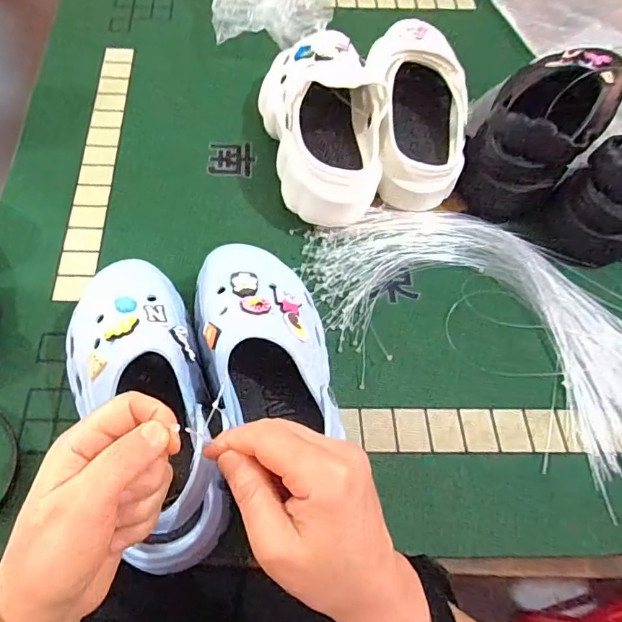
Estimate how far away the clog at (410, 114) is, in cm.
54.9
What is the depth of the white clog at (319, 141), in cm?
53.8
